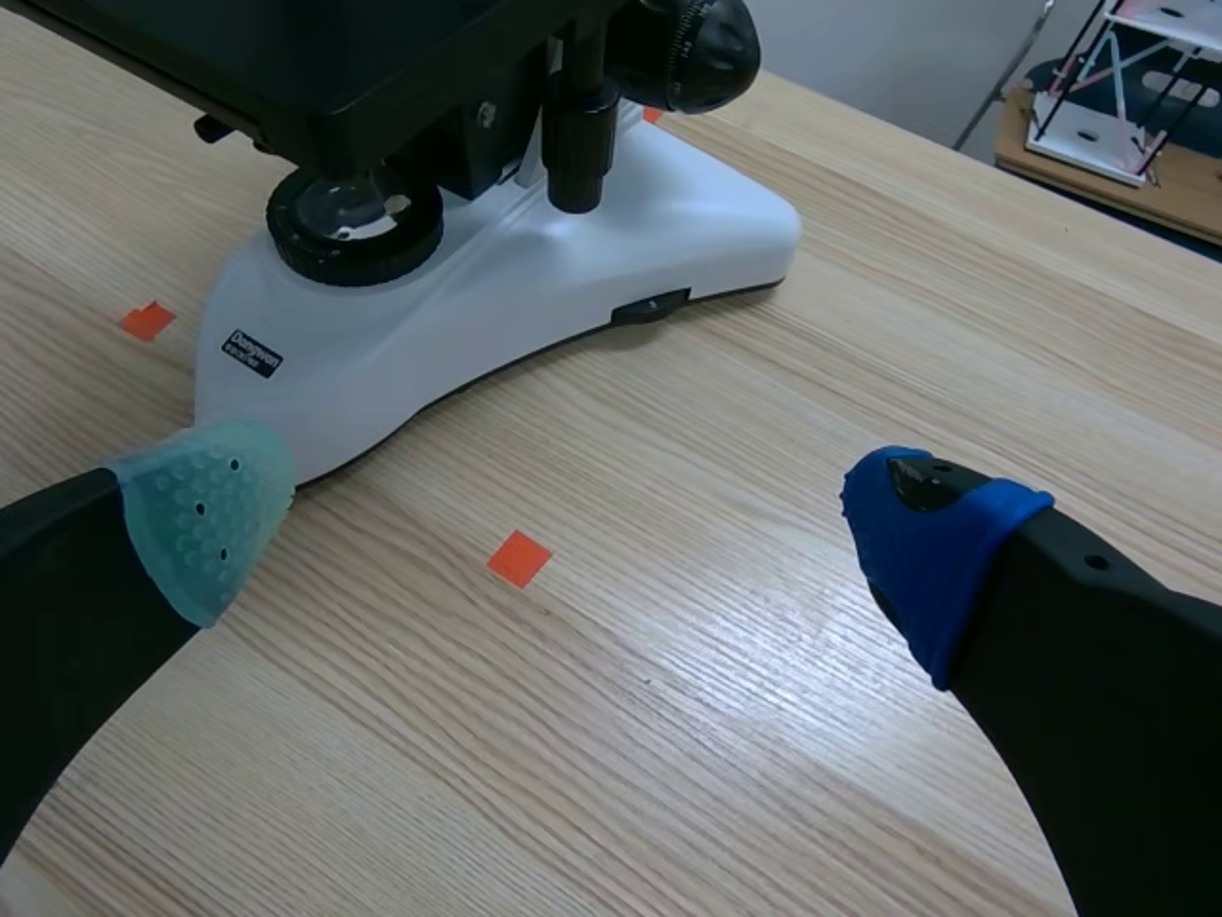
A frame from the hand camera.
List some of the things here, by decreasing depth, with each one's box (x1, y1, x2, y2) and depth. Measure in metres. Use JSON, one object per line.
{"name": "white shelf rack", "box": [1027, 0, 1222, 185], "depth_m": 1.011}
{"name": "orange tape square", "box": [120, 300, 176, 342], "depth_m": 0.350}
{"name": "orange tape square", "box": [489, 531, 552, 588], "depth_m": 0.308}

